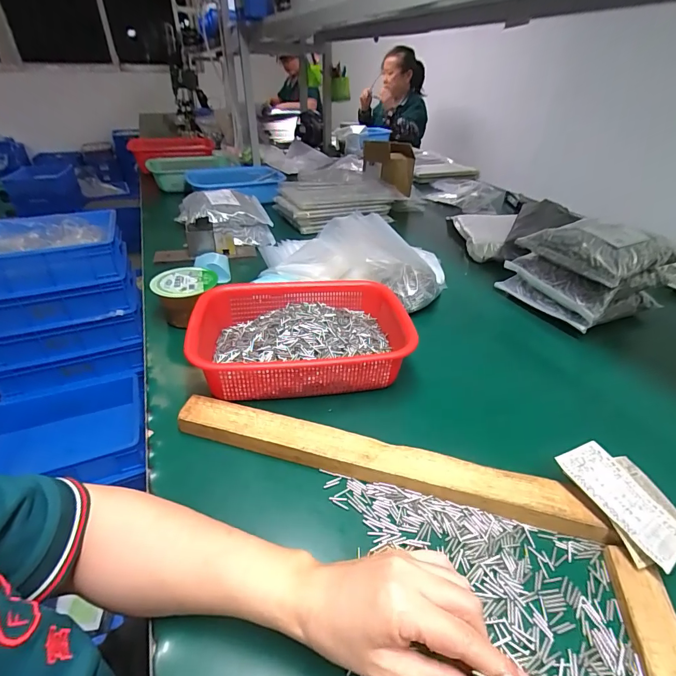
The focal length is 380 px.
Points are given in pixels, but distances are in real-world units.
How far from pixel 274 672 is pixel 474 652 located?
5.89 inches

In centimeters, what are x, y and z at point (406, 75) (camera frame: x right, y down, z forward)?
(36.6, -140.0, 203.8)

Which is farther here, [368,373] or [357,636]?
[368,373]

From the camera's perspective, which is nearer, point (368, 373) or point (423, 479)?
point (423, 479)

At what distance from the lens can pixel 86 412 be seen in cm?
115.1

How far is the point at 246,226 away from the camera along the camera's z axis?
90.8cm

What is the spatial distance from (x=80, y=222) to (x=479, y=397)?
3.723ft

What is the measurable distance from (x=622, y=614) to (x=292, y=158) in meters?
1.765

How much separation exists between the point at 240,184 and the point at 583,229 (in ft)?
2.883

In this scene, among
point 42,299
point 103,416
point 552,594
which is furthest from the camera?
point 103,416

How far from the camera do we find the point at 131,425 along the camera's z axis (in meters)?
1.192

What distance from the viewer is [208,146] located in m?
1.542

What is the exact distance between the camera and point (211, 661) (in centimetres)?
27.4

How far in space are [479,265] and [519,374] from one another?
14.53 inches

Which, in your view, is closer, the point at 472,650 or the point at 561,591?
the point at 472,650

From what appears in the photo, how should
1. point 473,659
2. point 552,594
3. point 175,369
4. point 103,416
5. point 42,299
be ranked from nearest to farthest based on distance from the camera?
point 473,659
point 552,594
point 175,369
point 42,299
point 103,416

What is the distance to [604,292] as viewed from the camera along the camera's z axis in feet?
1.947

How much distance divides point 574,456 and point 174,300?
0.547 metres

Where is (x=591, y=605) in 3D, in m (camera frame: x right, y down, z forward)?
(0.202, 0.213, 0.305)

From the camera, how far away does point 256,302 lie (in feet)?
1.968

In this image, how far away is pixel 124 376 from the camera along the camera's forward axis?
45.77 inches

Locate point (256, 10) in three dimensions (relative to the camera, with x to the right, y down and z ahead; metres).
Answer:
(-0.243, -0.975, 1.138)

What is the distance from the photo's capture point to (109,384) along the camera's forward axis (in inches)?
45.56
